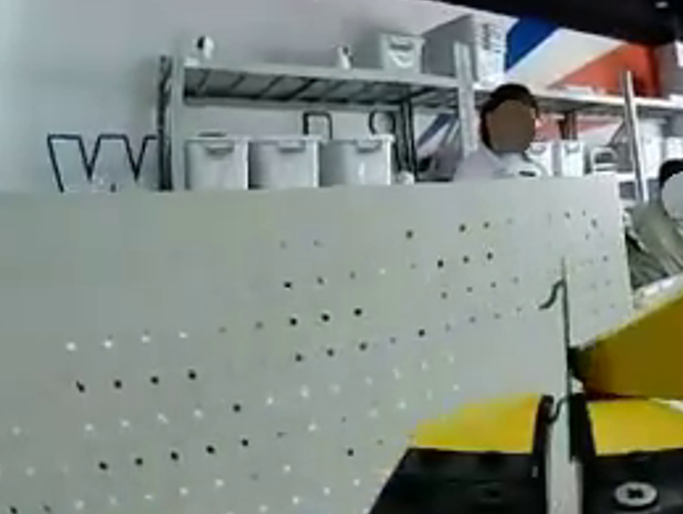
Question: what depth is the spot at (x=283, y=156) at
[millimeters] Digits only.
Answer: 2407

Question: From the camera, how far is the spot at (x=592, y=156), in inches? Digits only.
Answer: 141.3

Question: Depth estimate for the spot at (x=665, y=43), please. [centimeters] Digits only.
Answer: 434.8

